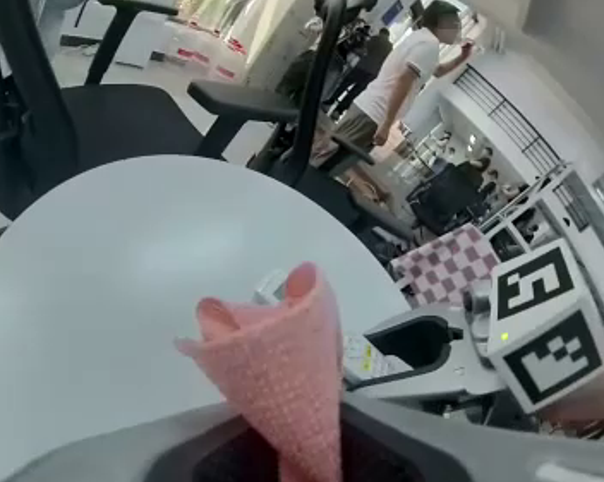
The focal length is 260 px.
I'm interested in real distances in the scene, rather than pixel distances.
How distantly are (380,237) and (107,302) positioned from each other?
77.83 inches

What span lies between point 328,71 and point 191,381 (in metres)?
0.642

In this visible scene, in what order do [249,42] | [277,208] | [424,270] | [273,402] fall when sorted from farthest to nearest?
[249,42] > [424,270] > [277,208] > [273,402]

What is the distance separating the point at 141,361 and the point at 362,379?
17.0 cm

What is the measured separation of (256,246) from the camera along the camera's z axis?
0.270 metres

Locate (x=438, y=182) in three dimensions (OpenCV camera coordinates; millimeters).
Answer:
(1423, -633, 2533)

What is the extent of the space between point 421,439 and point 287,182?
0.711 meters

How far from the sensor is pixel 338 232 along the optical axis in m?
0.400

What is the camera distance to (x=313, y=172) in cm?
109.6

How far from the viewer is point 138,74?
1682 mm

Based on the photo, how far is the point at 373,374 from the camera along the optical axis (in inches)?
8.03

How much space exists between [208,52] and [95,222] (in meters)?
2.728

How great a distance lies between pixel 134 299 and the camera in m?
0.157

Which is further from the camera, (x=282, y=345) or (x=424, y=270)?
(x=424, y=270)

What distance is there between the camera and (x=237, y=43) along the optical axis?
2.250 metres

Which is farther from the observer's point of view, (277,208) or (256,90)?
(256,90)

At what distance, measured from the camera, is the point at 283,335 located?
6.3 cm

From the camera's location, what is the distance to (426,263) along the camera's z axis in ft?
4.631

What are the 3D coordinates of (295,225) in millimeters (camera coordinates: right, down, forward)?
(-8, -21, 341)

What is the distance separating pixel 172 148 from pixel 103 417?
0.667 m

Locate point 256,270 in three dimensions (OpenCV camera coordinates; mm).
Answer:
(-44, 28, 248)

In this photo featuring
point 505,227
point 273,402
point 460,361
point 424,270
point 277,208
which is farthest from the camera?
point 505,227

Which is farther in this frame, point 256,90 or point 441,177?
point 441,177
